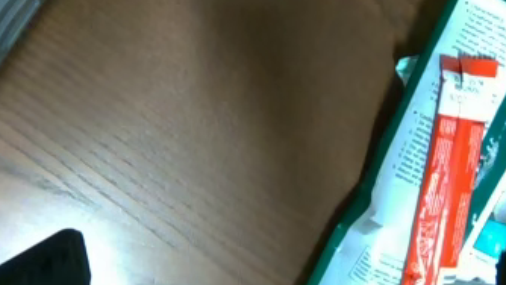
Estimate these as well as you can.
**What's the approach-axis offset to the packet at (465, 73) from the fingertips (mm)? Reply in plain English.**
Estimated 173 mm.

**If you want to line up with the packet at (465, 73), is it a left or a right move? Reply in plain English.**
Right, as far as I can tell.

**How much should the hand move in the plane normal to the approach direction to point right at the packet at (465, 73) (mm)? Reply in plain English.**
It's 96 mm right and 41 mm down in the gripper's frame.

